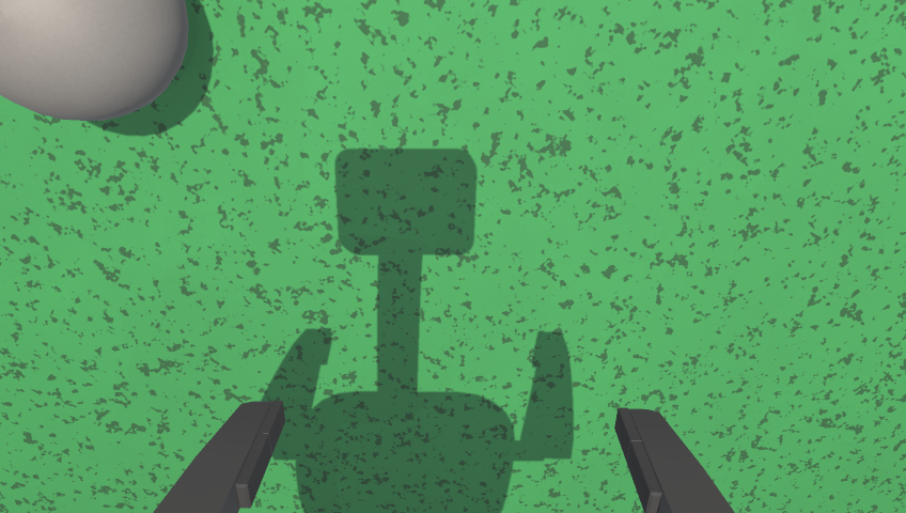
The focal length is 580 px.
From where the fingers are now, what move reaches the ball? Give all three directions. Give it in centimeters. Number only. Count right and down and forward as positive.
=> (-9, -8, +4)
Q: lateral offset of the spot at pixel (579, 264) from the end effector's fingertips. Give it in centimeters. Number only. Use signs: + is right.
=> +5
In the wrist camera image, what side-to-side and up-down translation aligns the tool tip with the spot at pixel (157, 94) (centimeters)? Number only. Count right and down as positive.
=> (-8, -6)
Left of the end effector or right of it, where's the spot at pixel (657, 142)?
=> right
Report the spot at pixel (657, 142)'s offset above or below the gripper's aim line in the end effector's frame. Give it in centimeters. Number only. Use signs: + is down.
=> -4
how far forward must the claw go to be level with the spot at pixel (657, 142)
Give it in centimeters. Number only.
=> 9
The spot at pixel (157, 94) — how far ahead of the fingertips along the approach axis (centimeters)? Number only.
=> 6
